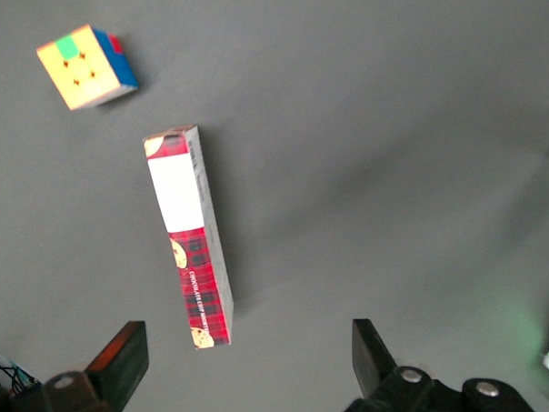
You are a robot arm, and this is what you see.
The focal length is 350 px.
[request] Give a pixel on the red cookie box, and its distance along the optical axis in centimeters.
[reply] column 191, row 233, 35.7 cm
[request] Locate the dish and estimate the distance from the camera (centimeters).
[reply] Not visible
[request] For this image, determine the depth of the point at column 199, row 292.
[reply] Around 38.0 cm
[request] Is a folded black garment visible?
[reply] No
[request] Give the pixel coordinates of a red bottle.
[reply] Not found
